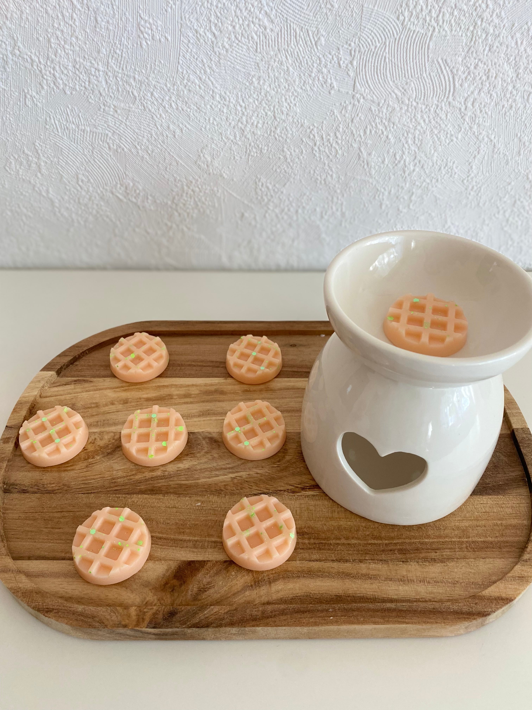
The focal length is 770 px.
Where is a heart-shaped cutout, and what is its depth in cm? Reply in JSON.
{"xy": [380, 464], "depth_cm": 33.7}
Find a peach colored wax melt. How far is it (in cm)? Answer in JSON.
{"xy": [426, 325], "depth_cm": 30.3}
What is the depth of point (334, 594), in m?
0.29
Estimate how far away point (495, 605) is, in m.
0.29
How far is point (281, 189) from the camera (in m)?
0.43
